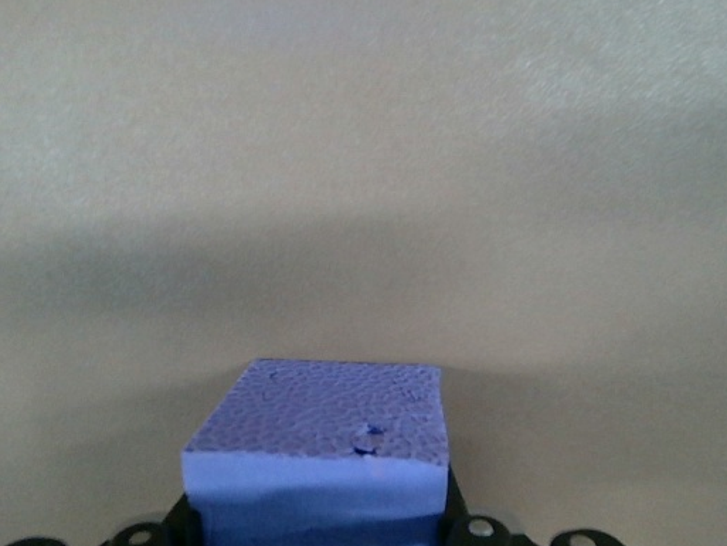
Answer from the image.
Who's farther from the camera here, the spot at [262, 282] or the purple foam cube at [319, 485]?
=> The spot at [262, 282].
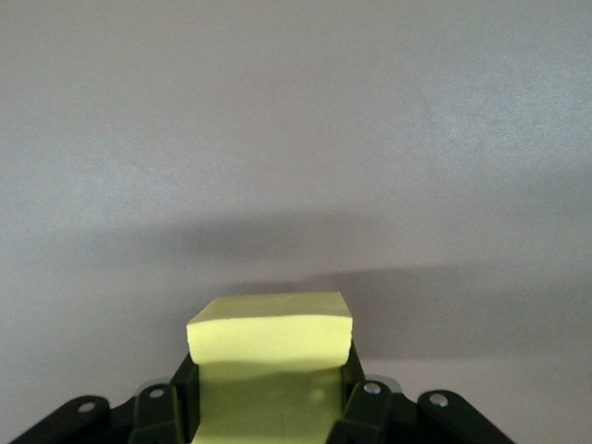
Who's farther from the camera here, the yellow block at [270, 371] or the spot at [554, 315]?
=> The spot at [554, 315].
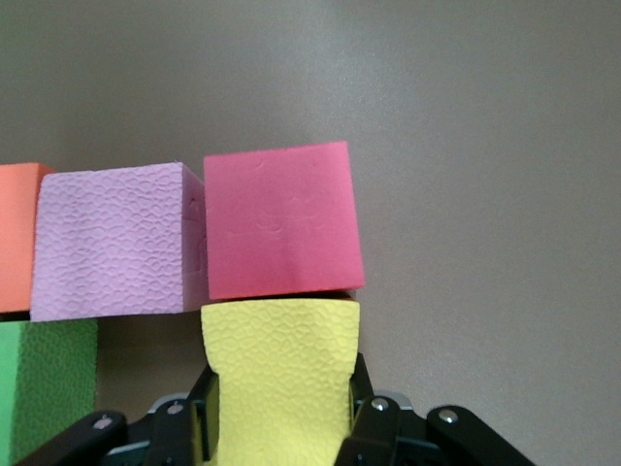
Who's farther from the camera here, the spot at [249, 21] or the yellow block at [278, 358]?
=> The spot at [249, 21].
